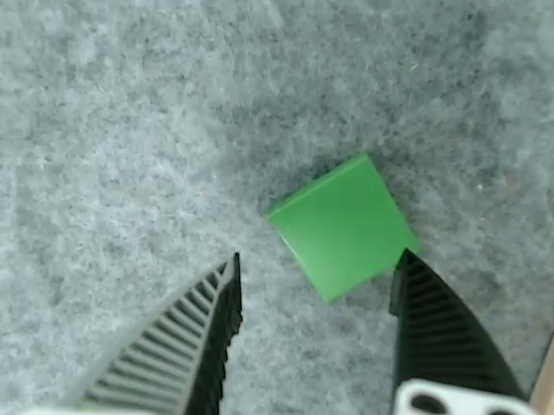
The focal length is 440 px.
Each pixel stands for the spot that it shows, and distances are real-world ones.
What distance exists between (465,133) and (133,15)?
105mm

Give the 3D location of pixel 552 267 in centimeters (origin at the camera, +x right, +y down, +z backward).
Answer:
(9.5, 2.1, -15.1)

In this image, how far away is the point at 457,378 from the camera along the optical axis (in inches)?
3.18

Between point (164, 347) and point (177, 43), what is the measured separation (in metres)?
0.086

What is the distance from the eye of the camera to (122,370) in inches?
3.37

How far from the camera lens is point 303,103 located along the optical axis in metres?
0.135

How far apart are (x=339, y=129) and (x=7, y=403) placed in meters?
0.152

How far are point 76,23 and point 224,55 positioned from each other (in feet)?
0.139

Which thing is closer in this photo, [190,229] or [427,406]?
[427,406]

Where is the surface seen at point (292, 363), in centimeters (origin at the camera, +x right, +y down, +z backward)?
(0.6, 5.6, -16.0)

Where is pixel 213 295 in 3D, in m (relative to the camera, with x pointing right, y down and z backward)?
(-0.015, 0.021, -0.109)

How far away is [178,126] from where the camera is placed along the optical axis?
0.448ft

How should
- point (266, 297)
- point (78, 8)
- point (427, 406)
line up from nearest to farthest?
point (427, 406) < point (78, 8) < point (266, 297)

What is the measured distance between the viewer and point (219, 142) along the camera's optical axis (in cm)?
13.8

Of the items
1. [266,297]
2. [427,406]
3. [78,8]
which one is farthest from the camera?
[266,297]

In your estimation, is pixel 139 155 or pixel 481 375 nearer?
pixel 481 375

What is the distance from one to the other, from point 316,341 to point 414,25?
0.354 feet

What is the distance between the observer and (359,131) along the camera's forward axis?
0.137m

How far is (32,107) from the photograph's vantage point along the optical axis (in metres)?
0.134

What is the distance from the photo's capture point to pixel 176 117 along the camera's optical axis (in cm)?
13.6

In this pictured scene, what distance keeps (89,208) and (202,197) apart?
3.6 centimetres

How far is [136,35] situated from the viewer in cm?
13.0
